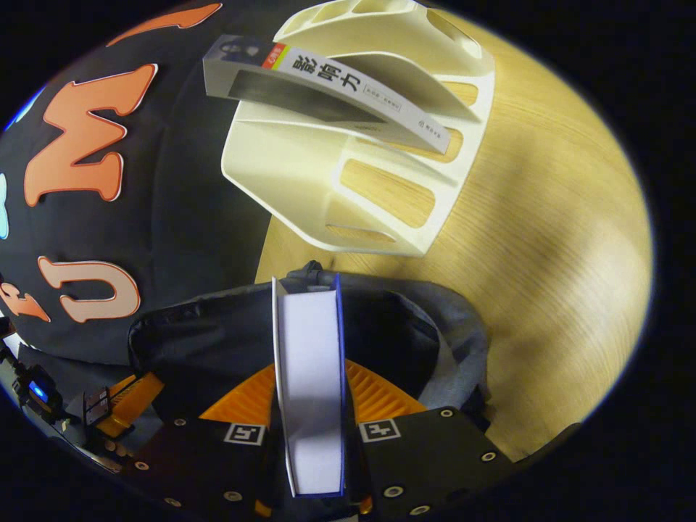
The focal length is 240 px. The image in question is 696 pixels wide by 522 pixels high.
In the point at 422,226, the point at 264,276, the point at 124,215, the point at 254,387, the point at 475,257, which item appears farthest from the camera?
the point at 264,276

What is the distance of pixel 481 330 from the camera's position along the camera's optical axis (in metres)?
0.179

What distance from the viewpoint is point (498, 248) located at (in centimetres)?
17.9

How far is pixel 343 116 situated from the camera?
0.199 meters

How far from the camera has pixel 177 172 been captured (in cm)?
35.2

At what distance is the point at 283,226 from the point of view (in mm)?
534

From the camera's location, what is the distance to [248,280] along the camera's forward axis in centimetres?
69.7

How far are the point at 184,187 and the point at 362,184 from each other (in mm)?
377

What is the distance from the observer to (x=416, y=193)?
243 millimetres

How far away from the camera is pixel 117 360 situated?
464 mm

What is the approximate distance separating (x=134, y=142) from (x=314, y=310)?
1.620ft

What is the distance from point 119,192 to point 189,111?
240 millimetres

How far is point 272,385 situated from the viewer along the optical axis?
10.0 cm

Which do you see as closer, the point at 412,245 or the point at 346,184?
the point at 412,245

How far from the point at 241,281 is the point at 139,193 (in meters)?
0.446

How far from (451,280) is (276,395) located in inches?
7.60

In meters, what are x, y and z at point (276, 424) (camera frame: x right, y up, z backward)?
(-0.025, -0.076, -0.069)

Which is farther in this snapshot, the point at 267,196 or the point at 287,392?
the point at 267,196

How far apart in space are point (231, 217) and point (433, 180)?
1.570 feet

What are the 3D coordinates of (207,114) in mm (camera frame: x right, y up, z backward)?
(-258, 344, -311)

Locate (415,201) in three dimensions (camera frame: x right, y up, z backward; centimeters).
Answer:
(7.7, 7.5, -24.6)

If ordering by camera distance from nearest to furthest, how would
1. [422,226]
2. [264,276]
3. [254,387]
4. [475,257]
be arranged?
[254,387], [475,257], [422,226], [264,276]

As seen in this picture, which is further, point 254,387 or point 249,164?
point 249,164
